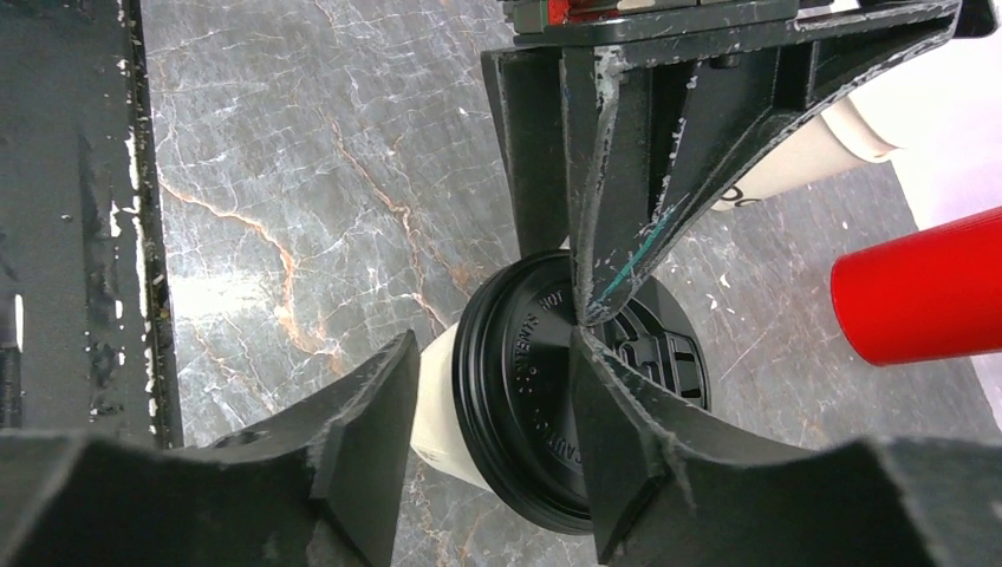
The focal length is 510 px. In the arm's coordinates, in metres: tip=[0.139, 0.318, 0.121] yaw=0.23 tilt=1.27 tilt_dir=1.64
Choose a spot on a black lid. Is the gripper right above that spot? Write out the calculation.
Black lid: pixel (513, 333)
Going straight down, the gripper lands at: (492, 342)
Offset right in the image ≈ 0.006 m
Offset up in the image ≈ 0.004 m
Image right, in the arm's axes = (cos(yaw), sin(yaw)) = (cos(0.23), sin(0.23)) = (0.974, 0.228)
Image up, in the arm's axes = (-sin(yaw), cos(yaw)) = (-0.228, 0.974)
Move = offset right * image right + offset up * image up = 0.006 * (0.974, 0.228) + 0.004 * (-0.228, 0.974) = (0.005, 0.005) m
New position = tip + move = (0.139, 0.318) + (0.005, 0.005) = (0.144, 0.323) m
Length of the move = sqrt(0.005^2 + 0.005^2) = 0.007 m
Lined up (within 0.02 m)? 0.007 < 0.02, so yes
